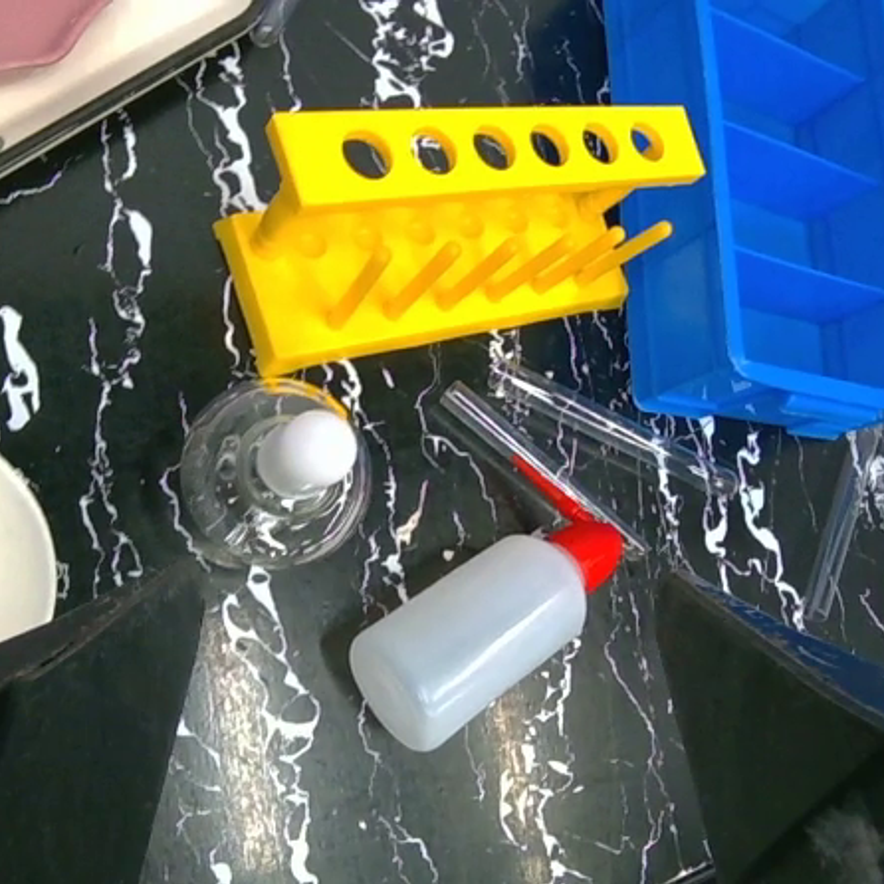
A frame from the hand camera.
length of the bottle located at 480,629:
15.1 centimeters
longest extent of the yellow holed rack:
24.6 centimeters
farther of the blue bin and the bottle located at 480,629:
The blue bin
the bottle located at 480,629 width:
5.7 centimeters
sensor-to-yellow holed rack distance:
40.4 centimeters
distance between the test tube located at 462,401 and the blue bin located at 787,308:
27.0 centimeters
